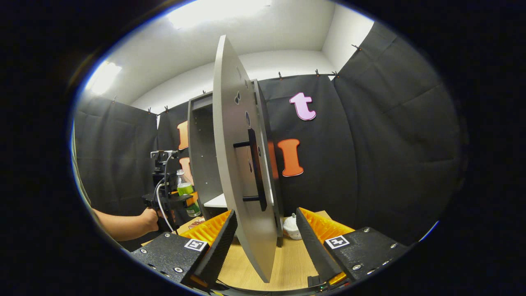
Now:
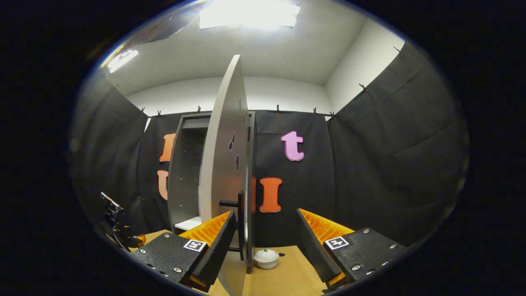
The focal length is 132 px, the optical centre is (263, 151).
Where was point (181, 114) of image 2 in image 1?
[188, 100]
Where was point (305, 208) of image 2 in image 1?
[328, 167]
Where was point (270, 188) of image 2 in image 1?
[289, 150]
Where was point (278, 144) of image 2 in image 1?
[288, 106]
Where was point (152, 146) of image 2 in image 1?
[168, 139]
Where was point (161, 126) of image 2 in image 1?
[172, 118]
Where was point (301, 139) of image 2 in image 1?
[310, 99]
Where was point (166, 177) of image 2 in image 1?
[188, 163]
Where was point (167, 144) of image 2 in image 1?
[182, 132]
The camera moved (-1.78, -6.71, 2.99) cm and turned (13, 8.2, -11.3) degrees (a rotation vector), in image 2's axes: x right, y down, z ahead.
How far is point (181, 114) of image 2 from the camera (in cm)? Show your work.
Match in image 1: (188, 100)
Lens distortion: too large to triangulate
Depth ~ 115.2 cm
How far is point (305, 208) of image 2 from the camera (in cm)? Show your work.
Match in image 1: (328, 167)
Lens distortion: too large to triangulate
Depth ~ 89.5 cm
